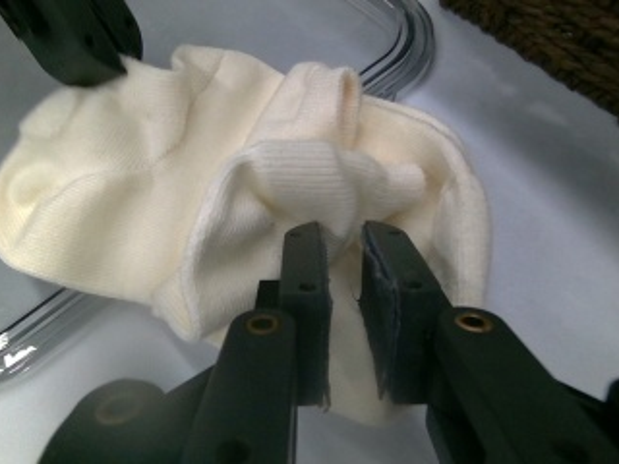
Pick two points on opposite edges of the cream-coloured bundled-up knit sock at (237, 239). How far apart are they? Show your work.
Real size ≈ 7.4 cm
Edge pixels: (193, 339), (316, 64)
Size in the image = √((316 - 193)² + (339 - 64)²) = 301 px
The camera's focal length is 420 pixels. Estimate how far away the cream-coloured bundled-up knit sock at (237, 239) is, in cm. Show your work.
Depth = focal length · real size / size in the image = 420 · 7.4 / 301 = 10.3 cm
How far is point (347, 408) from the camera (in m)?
0.097
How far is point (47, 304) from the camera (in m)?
0.126
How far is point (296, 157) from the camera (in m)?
0.088
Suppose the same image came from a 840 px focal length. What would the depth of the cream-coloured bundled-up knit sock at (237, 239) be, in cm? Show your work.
Depth = focal length · real size / size in the image = 840 · 7.4 / 301 = 20.7 cm
